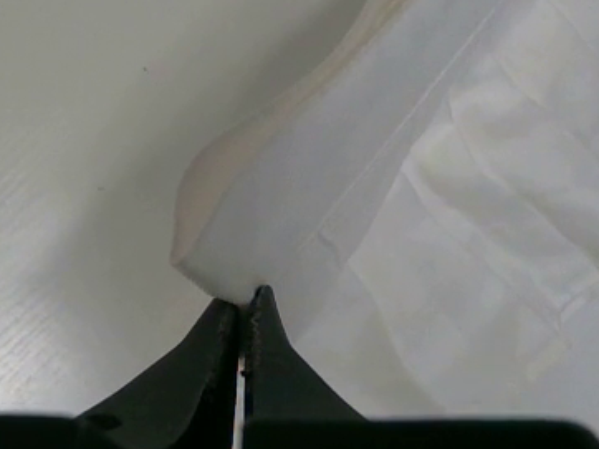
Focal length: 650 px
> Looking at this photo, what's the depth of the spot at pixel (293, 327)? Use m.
0.323 metres
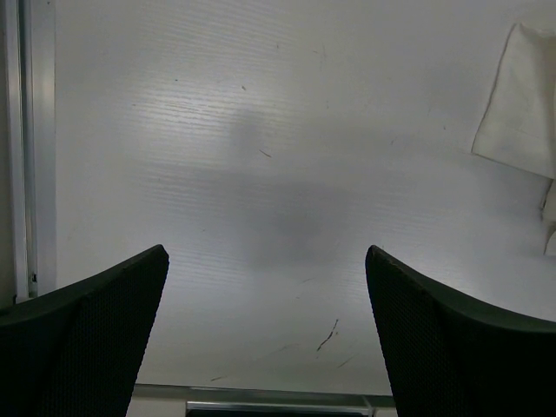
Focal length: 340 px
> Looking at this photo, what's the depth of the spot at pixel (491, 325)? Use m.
0.064 metres
